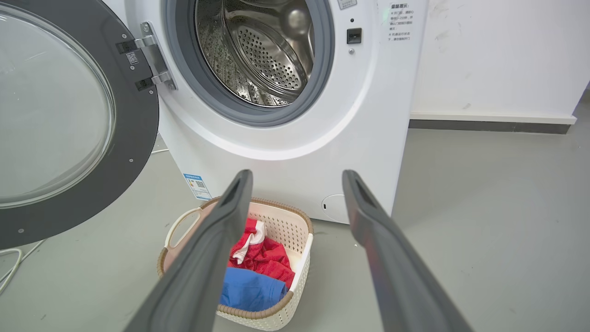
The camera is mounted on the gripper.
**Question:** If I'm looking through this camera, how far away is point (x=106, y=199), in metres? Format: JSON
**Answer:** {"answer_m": 0.491}

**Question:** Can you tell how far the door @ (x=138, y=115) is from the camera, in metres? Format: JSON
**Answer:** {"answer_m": 0.480}

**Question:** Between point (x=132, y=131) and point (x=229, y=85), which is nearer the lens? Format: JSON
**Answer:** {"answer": "point (x=132, y=131)"}

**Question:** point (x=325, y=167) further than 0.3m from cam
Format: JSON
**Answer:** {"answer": true}

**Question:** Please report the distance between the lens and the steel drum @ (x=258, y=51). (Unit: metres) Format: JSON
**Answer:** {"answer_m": 0.765}

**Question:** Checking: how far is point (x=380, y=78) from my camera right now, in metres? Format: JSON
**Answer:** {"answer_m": 0.364}

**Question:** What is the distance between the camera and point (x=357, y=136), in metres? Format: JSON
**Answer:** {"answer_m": 0.441}

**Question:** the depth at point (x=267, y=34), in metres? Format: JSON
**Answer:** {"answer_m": 0.741}

